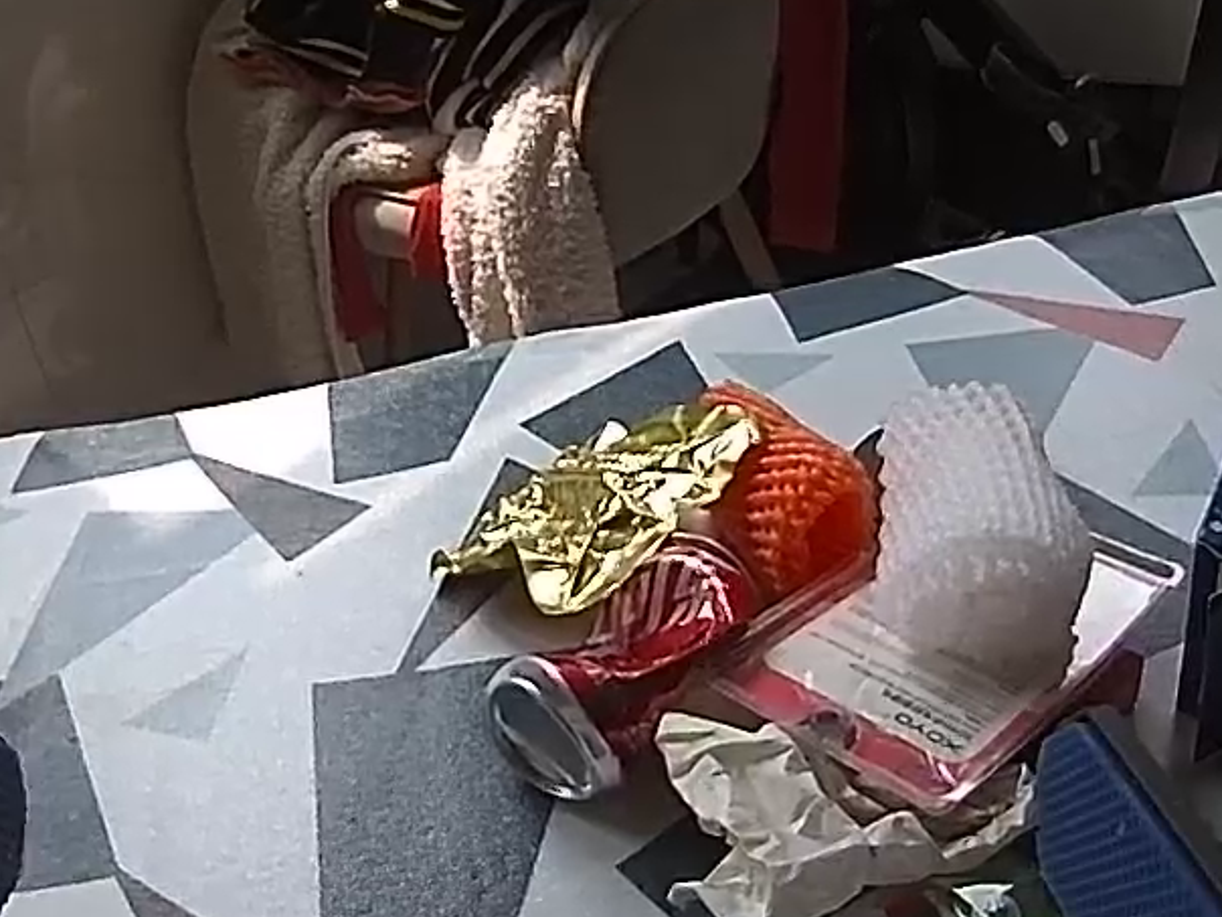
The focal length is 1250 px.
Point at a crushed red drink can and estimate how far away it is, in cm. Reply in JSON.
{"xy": [577, 713], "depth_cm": 38.7}
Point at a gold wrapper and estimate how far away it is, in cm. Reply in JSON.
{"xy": [599, 513], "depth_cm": 49.5}
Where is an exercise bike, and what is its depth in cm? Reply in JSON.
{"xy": [982, 136], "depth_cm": 133.7}
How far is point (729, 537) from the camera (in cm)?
47.0
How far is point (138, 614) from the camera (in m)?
0.561
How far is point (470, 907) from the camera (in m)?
0.389
